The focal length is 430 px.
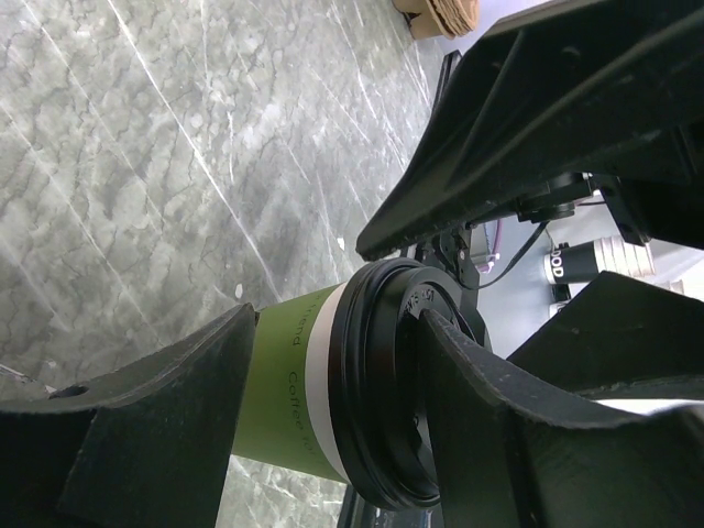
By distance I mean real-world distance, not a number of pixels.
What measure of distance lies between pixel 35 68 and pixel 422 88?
43.3 centimetres

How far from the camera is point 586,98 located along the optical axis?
89 mm

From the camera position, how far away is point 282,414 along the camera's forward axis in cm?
15.1

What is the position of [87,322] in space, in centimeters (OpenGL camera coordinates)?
(-10.9, -2.3, -17.6)

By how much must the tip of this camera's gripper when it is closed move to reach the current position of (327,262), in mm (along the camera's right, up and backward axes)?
(-11, 21, -160)

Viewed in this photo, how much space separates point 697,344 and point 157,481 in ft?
0.549

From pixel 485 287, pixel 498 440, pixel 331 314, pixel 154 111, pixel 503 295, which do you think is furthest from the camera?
pixel 503 295

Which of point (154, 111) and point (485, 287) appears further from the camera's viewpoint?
point (485, 287)

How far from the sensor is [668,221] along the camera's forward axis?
16.5 cm

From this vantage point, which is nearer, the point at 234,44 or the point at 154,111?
the point at 154,111

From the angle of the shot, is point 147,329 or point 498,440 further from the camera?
point 147,329

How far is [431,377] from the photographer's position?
0.124 meters

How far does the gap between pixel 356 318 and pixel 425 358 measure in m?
0.024

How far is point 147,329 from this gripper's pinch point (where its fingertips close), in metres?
0.099

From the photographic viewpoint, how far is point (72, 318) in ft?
0.564

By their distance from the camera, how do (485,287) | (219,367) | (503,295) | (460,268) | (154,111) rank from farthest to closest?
(503,295), (485,287), (460,268), (154,111), (219,367)

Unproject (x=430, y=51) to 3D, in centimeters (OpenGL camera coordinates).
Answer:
(10.7, 28.9, -57.4)

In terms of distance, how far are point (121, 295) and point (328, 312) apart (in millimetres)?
103

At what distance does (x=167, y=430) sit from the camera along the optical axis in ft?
0.270

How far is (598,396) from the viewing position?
155 mm

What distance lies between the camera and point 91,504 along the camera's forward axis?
63 millimetres

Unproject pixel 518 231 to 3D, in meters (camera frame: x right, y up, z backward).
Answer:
(0.281, 0.059, -0.717)

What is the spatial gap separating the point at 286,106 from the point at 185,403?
10.22 inches

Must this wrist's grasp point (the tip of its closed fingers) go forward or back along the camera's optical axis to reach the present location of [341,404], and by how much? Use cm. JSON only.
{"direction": "back", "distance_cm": 2.0}

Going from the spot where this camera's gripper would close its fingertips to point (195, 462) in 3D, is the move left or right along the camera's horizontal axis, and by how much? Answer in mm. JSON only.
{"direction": "left", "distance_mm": 29}

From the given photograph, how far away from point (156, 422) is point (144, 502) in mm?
13

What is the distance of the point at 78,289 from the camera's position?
17.6cm
